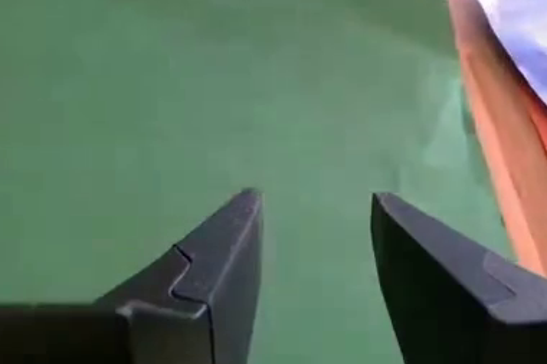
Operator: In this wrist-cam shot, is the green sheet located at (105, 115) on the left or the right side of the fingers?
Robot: left
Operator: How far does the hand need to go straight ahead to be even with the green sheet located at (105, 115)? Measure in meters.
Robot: 0.094
